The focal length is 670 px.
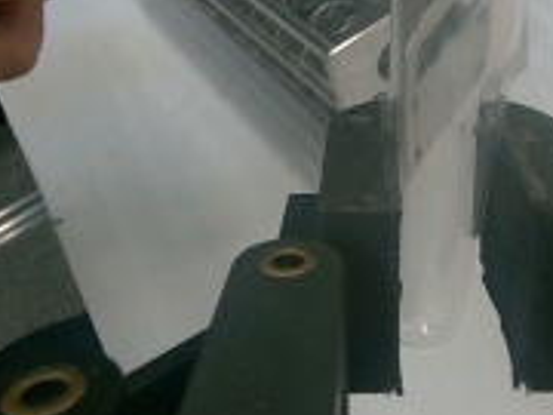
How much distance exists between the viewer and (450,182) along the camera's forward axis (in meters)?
0.085

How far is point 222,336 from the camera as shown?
0.064 m

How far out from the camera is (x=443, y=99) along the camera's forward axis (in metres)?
0.073

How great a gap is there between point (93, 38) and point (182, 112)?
0.108m

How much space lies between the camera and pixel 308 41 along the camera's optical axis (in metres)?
0.254

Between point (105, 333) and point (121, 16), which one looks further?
point (121, 16)

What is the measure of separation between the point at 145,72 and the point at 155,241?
125 mm

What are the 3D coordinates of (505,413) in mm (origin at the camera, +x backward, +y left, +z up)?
(-218, -77, -69)

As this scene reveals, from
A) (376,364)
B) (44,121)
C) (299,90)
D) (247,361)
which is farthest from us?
(44,121)

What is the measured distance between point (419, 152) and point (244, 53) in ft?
1.013

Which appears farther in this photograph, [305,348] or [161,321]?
[161,321]

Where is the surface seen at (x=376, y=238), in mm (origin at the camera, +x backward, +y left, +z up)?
(-76, -12, -3)

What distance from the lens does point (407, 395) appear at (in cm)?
23.4

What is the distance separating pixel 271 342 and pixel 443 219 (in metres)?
0.039

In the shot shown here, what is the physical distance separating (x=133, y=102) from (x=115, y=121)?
0.048 ft

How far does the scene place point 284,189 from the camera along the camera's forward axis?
0.310 m

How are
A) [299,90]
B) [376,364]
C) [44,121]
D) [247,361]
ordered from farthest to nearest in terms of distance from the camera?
1. [44,121]
2. [299,90]
3. [376,364]
4. [247,361]

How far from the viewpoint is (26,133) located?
0.393 meters

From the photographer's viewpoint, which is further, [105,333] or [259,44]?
[259,44]

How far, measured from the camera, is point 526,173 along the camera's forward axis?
0.078m

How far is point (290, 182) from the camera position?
12.23 inches

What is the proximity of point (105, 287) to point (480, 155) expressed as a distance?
252mm

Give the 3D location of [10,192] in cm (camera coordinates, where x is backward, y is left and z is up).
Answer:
(-136.1, 49.2, 3.3)
